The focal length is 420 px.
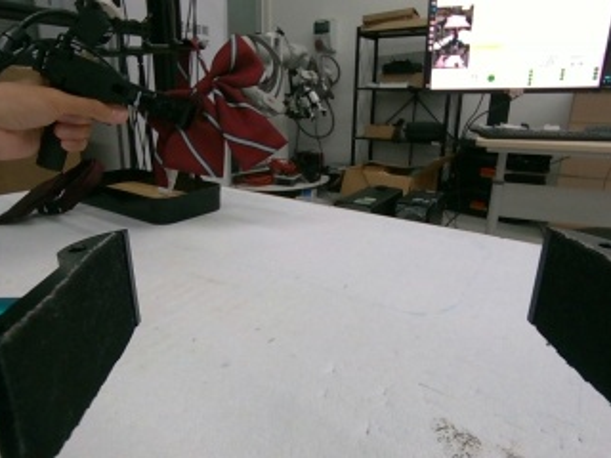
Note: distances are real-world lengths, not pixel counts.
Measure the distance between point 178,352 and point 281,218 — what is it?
263 millimetres

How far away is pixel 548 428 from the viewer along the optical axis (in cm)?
18.1

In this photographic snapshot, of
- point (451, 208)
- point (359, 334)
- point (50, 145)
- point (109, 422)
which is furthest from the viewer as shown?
point (451, 208)

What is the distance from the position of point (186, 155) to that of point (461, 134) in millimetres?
2977

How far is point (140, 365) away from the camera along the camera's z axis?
0.21 meters

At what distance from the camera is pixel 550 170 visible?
7.637 feet

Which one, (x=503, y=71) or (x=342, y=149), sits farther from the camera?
(x=342, y=149)

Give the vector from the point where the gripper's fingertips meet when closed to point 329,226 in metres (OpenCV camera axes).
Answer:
(0.021, -0.009, 0.337)

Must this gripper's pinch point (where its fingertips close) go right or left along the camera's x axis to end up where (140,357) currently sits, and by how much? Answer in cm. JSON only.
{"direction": "left", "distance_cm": 9.3}

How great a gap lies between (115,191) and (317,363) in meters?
0.36

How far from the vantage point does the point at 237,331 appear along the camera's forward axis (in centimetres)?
24.7

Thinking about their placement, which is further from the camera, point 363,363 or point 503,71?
point 503,71

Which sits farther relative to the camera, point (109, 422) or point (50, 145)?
point (50, 145)

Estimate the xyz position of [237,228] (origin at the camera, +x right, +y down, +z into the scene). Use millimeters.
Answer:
(-72, -1, 435)

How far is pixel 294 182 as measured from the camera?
3065mm

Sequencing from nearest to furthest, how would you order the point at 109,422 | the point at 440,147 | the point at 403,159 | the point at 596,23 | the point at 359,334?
the point at 109,422
the point at 359,334
the point at 596,23
the point at 440,147
the point at 403,159

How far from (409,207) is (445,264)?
1.47 meters

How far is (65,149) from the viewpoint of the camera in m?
0.37

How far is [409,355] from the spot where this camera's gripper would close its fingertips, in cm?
14.2

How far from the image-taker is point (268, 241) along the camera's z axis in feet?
1.31

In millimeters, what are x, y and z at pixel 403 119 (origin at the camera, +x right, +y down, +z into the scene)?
(773, -868, 3306)

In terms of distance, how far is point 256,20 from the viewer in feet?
10.72

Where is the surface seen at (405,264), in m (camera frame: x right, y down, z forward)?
(0.083, 0.030, 0.351)

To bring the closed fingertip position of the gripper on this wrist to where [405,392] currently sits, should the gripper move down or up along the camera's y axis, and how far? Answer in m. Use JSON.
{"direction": "down", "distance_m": 0.072}

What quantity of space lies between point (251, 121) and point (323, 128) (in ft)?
10.76

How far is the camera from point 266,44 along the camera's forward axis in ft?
9.64

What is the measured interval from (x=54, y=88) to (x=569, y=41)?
168.4 centimetres
